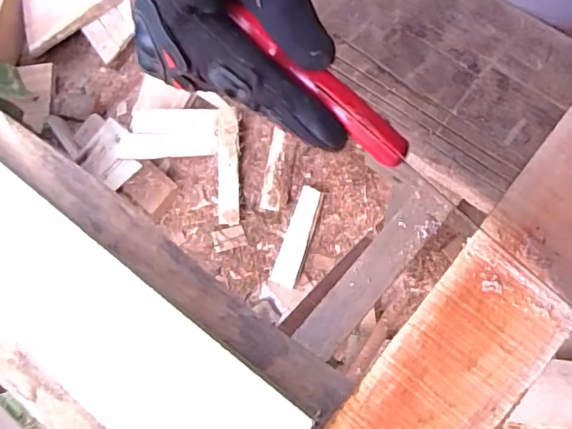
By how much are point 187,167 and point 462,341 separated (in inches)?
35.17

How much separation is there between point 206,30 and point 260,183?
841 mm

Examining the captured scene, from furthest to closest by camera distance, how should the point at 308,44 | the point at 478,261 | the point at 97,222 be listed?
the point at 97,222 → the point at 478,261 → the point at 308,44

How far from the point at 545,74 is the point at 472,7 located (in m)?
0.082

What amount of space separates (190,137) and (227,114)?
5.33 inches

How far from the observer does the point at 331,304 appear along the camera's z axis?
1.360 feet

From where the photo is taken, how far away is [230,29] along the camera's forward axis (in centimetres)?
26.7

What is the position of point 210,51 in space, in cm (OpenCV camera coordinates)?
(-3.7, -8.0, 26.2)

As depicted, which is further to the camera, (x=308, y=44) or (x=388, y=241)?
(x=388, y=241)

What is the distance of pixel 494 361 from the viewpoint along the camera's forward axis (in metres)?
0.339

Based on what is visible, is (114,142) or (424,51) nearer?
(424,51)

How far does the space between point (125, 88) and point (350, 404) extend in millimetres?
1095

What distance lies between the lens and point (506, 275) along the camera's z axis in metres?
0.350

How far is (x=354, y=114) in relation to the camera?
0.890ft

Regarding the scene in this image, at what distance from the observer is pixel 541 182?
0.362m

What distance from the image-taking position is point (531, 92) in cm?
40.0

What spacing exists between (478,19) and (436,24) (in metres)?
0.034

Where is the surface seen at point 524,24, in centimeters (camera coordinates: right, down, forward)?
(19.4, -15.5, 41.5)

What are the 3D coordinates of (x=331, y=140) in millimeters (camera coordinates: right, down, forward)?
(23, -38, 270)

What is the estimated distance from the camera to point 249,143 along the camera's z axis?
3.641ft

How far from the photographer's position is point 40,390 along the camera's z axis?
1.377ft

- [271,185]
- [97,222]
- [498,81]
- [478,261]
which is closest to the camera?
[478,261]

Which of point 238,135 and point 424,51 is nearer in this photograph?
point 424,51
